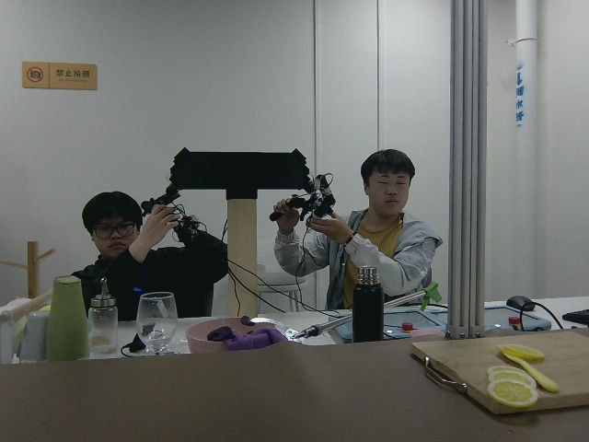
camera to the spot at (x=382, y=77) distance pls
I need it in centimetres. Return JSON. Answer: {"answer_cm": 279.0}
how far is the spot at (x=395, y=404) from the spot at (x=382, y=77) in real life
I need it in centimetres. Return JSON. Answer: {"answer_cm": 256.6}
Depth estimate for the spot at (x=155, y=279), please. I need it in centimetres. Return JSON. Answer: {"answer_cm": 156.0}
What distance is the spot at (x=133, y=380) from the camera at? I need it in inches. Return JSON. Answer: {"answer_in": 25.3}
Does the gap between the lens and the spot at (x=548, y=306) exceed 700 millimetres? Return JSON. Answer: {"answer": true}
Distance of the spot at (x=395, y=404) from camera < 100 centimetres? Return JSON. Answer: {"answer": true}
